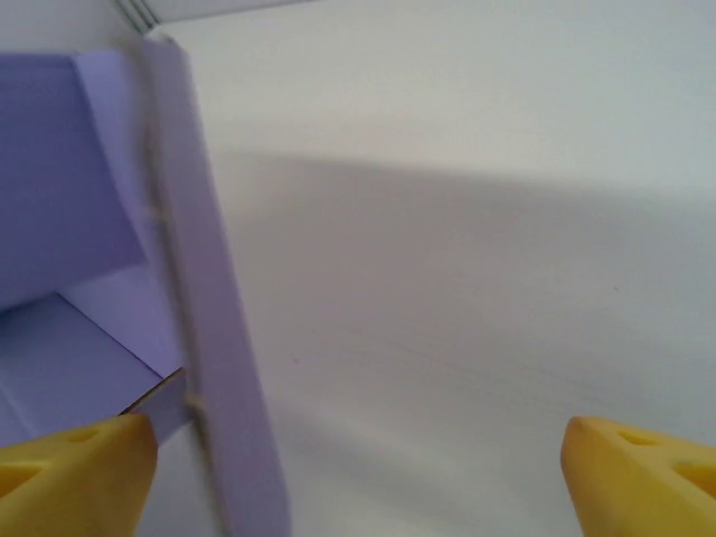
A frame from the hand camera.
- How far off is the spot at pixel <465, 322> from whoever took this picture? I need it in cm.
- Roughly 21.5 cm.
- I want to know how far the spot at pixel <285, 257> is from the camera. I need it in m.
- Roughly 0.284 m.
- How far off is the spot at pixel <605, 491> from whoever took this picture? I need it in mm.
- Roughly 80 mm.
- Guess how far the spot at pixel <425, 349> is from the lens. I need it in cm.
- Roughly 21.5 cm.
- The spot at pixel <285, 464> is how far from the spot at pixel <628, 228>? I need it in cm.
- Roughly 20.1 cm.
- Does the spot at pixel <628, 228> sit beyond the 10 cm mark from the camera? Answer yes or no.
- Yes.
